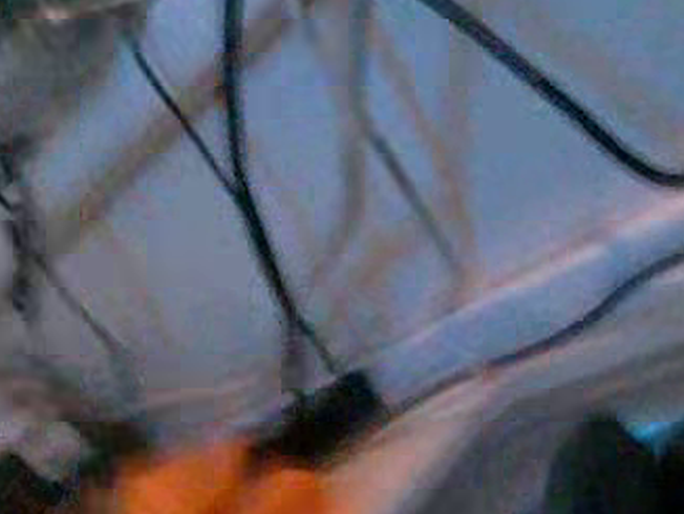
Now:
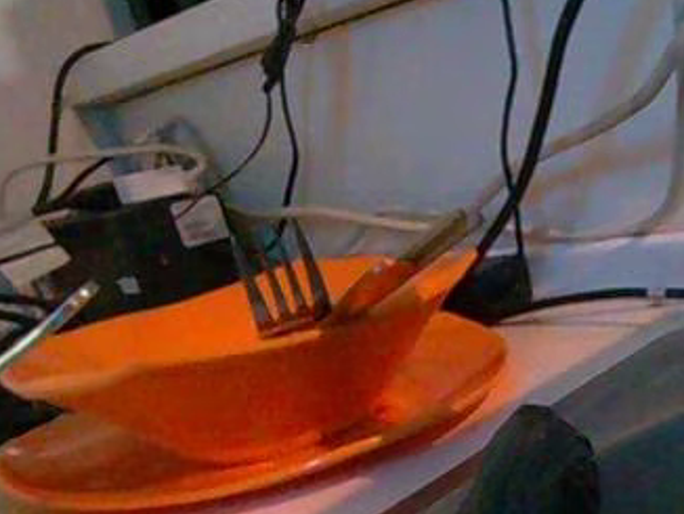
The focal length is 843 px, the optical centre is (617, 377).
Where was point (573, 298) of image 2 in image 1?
[419, 398]
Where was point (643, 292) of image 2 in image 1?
[470, 373]
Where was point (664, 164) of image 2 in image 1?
[436, 239]
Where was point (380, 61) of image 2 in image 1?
[143, 237]
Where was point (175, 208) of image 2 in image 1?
[24, 451]
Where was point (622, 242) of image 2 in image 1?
[441, 323]
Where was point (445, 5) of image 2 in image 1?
[168, 163]
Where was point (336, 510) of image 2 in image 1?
out of view
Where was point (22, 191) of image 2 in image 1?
out of view
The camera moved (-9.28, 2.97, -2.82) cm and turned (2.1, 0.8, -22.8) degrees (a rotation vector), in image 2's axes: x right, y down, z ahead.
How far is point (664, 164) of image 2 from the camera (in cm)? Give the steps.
Same point in image 1: (436, 239)
Lens distortion: small
Without the rotation = (436, 239) rotated by (-2.1, -0.8, 22.8) degrees = (487, 208)
Shift in x = 487 - 664 = -177 px
Pixels from centre = 487 - 617 = -130 px
Depth = (focal length · move right - pixels from centre · move ahead) / shift = (843 · (-9.28) - (-130) · (-2.82)) / (-177) = (-7823.04 - 366.6) / (-177) = -8189.64 / (-177) = 46.3 cm
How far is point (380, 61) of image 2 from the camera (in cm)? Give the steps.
Same point in image 1: (143, 237)
Lens distortion: small
Without the rotation = (143, 237) rotated by (-2.1, -0.8, 22.8) degrees = (218, 93)
Shift in x = 218 - 380 = -162 px
Pixels from centre = 218 - 617 = -399 px
Depth = (focal length · move right - pixels from centre · move ahead) / shift = (843 · (-9.28) - (-399) · (-2.82)) / (-162) = (-7823.04 - 1125.18) / (-162) = -8948.22 / (-162) = 55.2 cm
